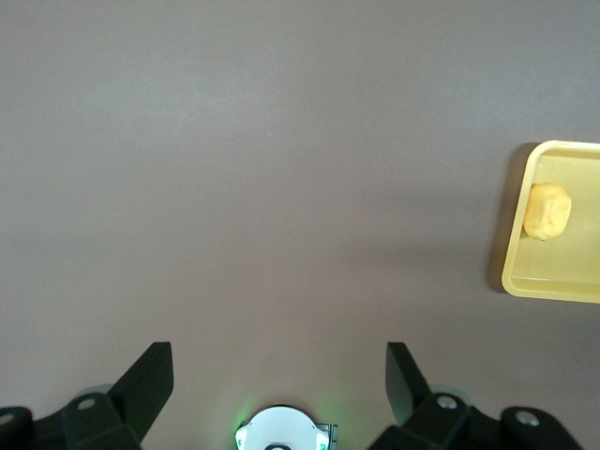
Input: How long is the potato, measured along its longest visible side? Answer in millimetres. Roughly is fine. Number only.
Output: 91
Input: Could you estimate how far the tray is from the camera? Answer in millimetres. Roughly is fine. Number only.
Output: 628
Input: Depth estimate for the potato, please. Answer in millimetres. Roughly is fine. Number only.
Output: 570
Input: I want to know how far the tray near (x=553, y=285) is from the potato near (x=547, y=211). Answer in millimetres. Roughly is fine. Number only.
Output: 148
